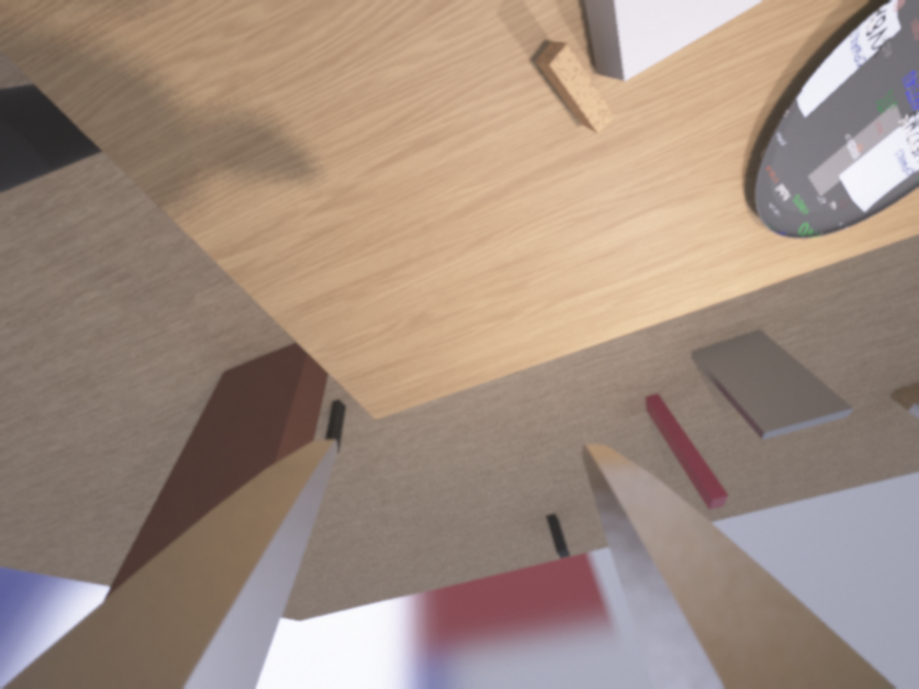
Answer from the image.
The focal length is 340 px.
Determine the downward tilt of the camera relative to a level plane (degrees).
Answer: 47
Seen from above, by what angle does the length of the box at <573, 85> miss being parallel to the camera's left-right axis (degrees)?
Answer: 42
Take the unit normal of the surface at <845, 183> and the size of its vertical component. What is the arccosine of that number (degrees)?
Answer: 0
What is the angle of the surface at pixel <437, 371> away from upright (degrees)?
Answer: 90
